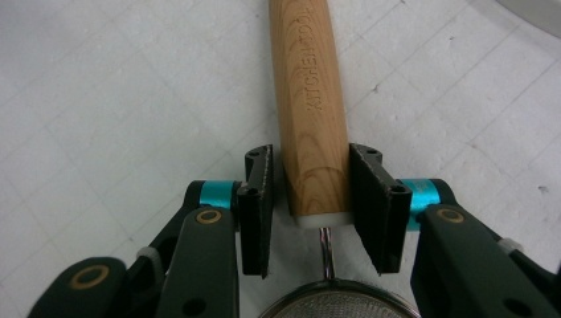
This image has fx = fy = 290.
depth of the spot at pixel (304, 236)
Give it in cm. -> 10.3 cm
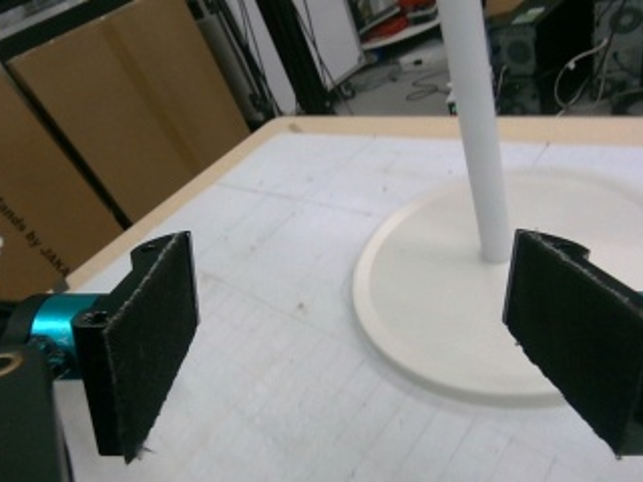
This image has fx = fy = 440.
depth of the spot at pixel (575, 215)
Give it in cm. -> 29.9 cm
